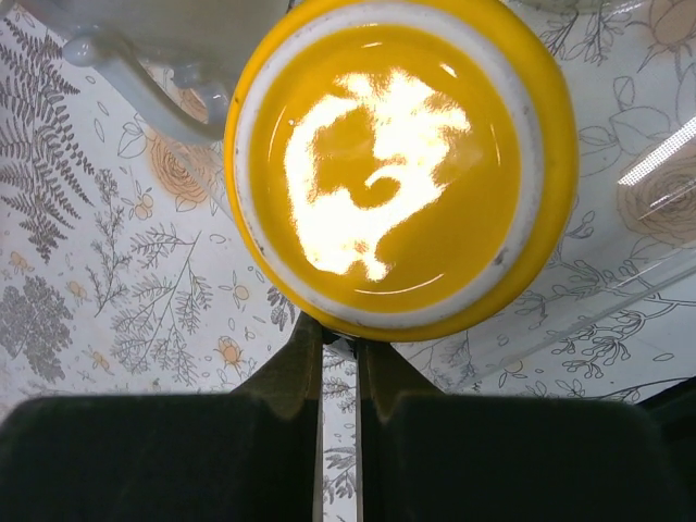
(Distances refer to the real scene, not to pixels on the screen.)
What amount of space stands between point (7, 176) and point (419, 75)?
12.41 inches

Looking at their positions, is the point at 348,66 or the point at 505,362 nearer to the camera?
the point at 348,66

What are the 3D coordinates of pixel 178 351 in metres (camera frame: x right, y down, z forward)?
(-0.115, 0.058, 0.288)

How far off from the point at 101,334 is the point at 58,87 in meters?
0.17

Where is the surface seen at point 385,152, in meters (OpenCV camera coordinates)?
(0.008, -0.025, 0.093)

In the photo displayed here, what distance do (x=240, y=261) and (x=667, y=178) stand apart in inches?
7.62

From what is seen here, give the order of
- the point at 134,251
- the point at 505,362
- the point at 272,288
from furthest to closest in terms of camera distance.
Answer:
the point at 134,251
the point at 272,288
the point at 505,362

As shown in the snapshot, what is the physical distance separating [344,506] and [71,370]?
251 millimetres

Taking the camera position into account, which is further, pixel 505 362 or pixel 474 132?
pixel 505 362

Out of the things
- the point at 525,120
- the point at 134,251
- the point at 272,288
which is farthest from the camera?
the point at 134,251

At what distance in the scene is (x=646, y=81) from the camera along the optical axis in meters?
0.14

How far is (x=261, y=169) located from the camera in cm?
10.3

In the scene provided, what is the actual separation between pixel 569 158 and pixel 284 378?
0.240 ft

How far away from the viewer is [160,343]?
0.29 meters

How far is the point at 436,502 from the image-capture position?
2.9 cm

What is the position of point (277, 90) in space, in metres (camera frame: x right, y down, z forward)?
(-0.016, -0.039, 0.096)

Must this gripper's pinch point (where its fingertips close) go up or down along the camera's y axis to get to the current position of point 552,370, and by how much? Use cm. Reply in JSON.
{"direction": "down", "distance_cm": 2.8}

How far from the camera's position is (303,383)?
3.36 inches

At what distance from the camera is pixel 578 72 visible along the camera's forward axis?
14.4 centimetres

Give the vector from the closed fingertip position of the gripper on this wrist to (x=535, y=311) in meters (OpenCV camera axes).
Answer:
(0.082, 0.001, 0.034)

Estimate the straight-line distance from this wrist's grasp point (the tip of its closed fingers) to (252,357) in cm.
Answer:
13.2

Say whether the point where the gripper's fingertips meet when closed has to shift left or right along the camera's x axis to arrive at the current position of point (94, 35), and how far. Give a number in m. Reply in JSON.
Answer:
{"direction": "left", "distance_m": 0.073}

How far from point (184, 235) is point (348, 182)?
0.17 m

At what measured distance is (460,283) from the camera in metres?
0.10

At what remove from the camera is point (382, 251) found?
0.10 m

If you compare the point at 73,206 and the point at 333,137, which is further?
the point at 73,206

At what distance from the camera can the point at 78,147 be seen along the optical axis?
0.813 feet
